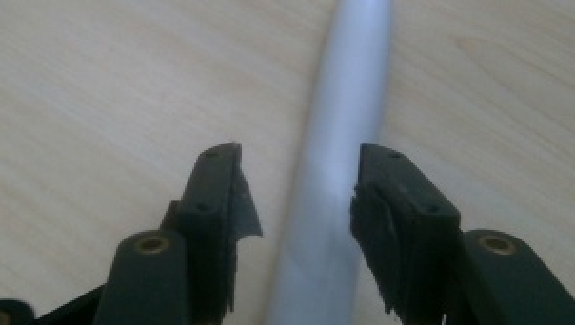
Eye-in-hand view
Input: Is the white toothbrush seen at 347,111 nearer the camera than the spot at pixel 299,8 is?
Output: Yes
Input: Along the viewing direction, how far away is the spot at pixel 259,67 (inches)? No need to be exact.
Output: 7 inches or so.
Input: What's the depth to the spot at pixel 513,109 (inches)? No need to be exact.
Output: The camera is 7 inches from the spot at pixel 513,109.
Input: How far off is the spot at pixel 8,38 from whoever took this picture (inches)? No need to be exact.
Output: Close to 6 inches.
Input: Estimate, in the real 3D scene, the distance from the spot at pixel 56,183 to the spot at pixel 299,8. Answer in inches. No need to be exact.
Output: That's roughly 5 inches.
